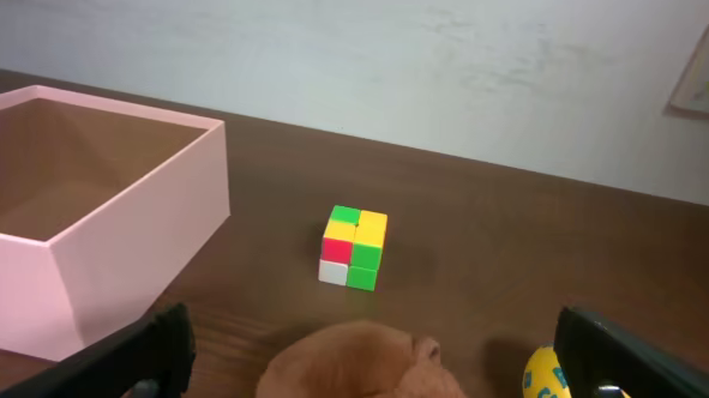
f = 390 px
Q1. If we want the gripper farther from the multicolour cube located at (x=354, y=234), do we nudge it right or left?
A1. Right

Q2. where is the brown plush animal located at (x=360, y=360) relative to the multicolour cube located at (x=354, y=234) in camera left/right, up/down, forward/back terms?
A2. Right: 1.0 cm / down: 5.3 cm / back: 11.4 cm

